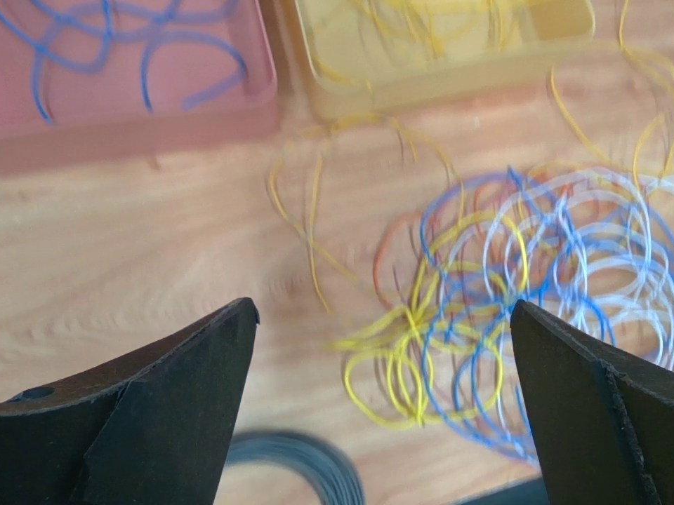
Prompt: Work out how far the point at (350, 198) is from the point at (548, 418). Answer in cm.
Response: 21.6 cm

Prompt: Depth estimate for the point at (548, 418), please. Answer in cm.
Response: 11.0 cm

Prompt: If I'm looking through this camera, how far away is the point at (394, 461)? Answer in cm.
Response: 29.1 cm

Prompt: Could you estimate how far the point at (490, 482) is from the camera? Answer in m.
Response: 0.294 m

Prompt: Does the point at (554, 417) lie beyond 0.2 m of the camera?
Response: no

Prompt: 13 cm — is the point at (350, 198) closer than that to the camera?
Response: no

